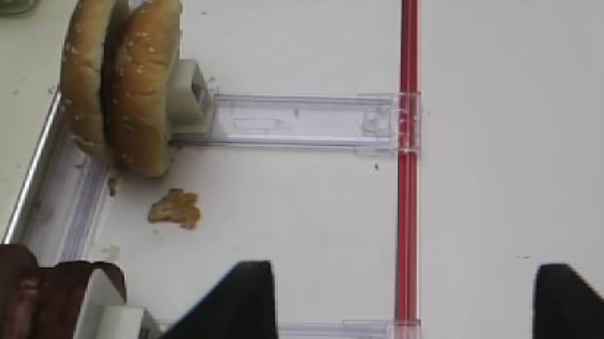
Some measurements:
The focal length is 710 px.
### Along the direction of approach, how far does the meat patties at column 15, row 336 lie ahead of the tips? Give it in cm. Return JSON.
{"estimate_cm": 12.4}

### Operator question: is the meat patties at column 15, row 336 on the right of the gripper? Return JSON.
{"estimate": false}

